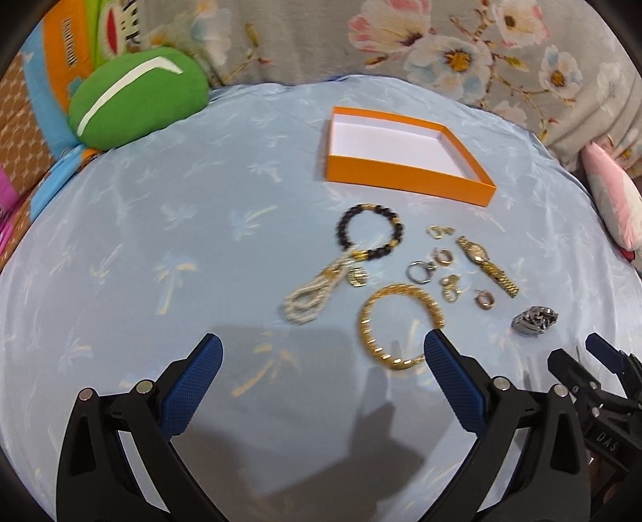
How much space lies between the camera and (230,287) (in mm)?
165

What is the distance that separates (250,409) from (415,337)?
112mm

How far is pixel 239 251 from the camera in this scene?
187mm

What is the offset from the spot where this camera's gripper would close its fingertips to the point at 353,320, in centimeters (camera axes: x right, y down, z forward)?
(2.1, 0.4, 2.5)

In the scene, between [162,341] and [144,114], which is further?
[144,114]

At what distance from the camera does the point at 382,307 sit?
0.532 ft

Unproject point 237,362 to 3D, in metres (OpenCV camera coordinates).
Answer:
(-0.050, 0.060, 0.132)

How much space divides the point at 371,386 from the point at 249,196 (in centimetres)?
19.9

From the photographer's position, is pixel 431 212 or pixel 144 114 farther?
pixel 144 114

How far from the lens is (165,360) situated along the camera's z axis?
12.5 centimetres

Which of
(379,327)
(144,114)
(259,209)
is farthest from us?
(144,114)

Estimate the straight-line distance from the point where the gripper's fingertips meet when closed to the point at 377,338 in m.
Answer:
0.04

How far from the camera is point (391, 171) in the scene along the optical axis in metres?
0.24

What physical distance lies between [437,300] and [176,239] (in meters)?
0.22

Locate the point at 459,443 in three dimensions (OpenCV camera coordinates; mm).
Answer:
(84, 110, 101)

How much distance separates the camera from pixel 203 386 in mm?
87

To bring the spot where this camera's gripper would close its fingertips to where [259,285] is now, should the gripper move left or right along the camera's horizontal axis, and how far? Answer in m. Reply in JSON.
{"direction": "left", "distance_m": 0.043}

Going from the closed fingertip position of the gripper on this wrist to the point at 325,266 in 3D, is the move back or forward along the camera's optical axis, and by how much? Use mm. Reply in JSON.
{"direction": "forward", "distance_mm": 52}

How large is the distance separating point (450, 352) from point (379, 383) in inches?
2.30

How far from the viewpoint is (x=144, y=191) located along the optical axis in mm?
236

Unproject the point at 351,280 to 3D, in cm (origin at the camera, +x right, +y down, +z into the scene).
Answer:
(2.1, 1.4, 17.3)

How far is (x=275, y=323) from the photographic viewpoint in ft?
0.49

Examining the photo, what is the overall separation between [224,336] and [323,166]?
0.22m

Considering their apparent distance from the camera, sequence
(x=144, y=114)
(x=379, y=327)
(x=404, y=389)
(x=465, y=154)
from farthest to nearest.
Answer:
(x=144, y=114)
(x=465, y=154)
(x=379, y=327)
(x=404, y=389)

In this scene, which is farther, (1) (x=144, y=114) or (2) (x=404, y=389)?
(1) (x=144, y=114)

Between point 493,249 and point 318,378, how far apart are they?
0.686 ft

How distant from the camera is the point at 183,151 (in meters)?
0.30
